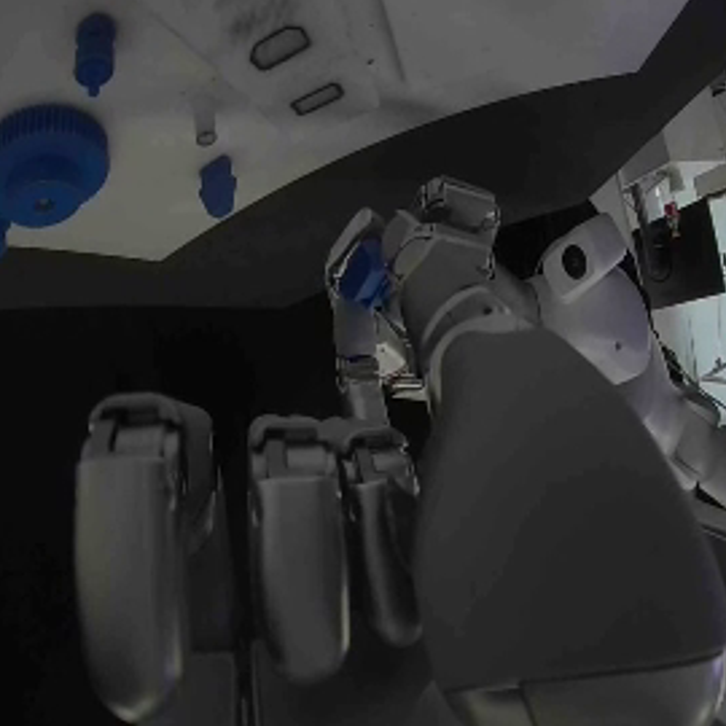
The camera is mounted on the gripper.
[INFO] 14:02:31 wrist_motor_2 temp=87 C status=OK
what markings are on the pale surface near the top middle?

dark outlined shapes and smudges

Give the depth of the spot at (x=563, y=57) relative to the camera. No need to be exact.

Roughly 159 mm from the viewpoint.

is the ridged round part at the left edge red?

No, the ridged round part at the left is blue.

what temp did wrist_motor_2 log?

wrist_motor_2 logged 87 C.

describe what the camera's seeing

Grey robot fingers fill the foreground, with a second robot hand holding a small blue part near a pale surface that has a blue gear and other blue parts on it.

